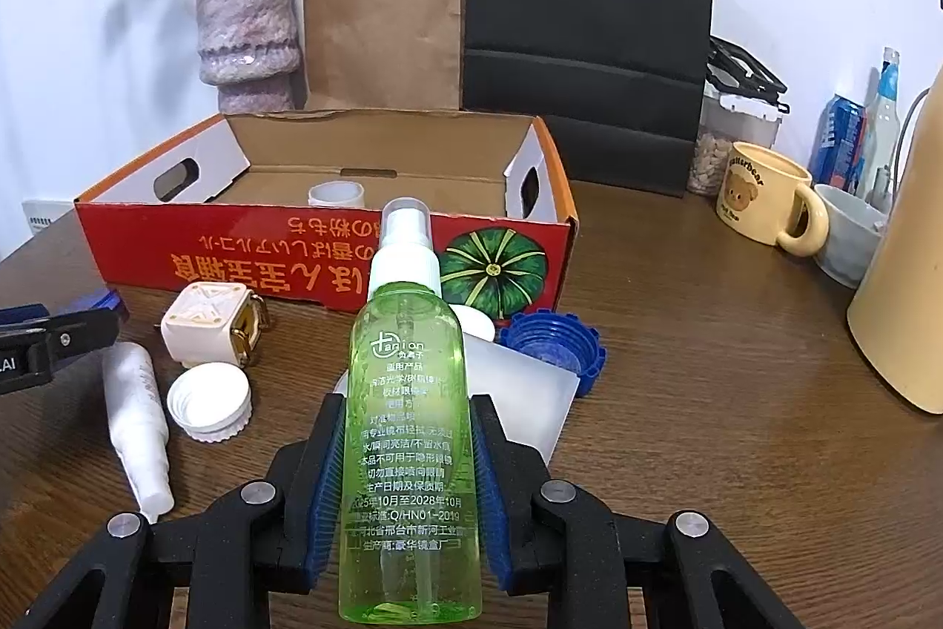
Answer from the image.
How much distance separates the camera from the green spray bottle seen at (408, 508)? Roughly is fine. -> Depth: 3 in.
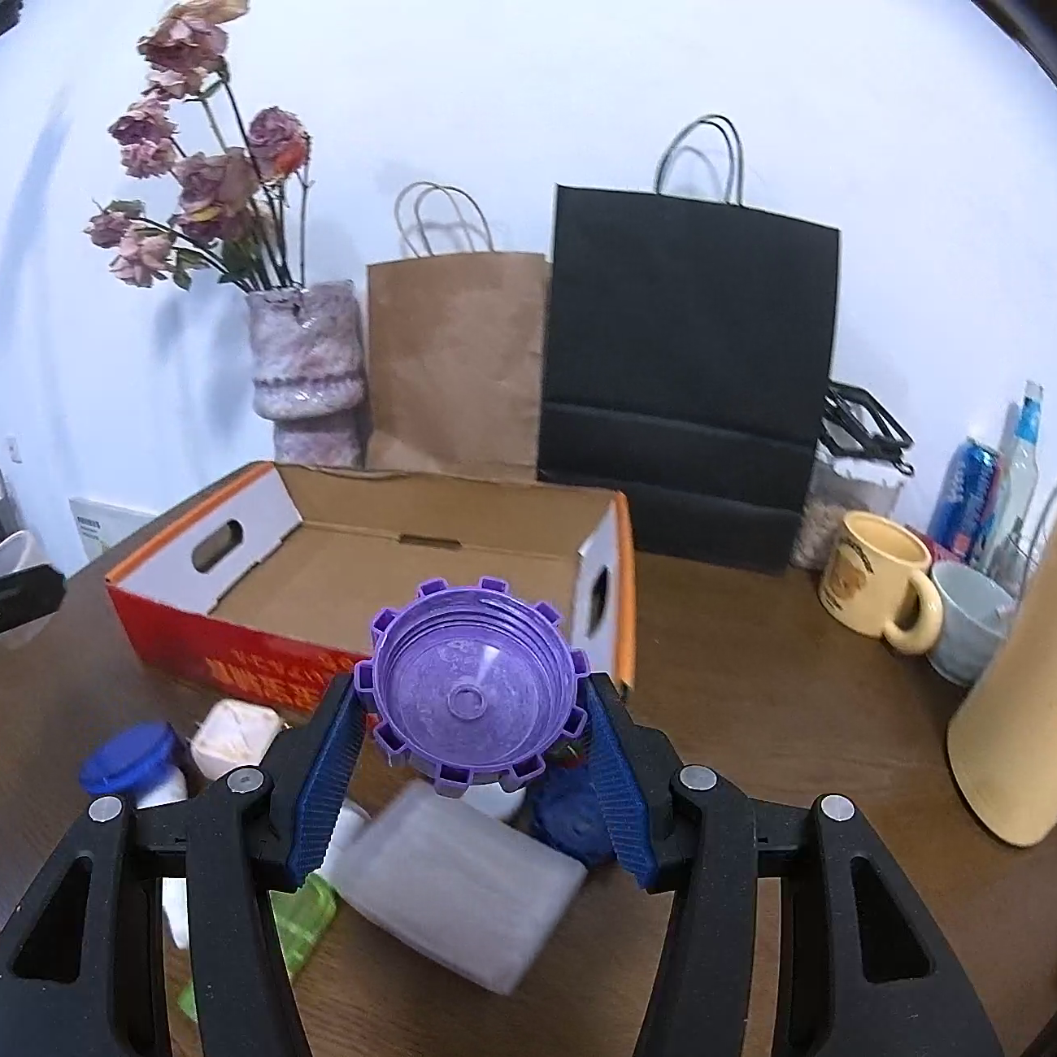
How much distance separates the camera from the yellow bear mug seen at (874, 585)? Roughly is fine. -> Depth: 12 in.
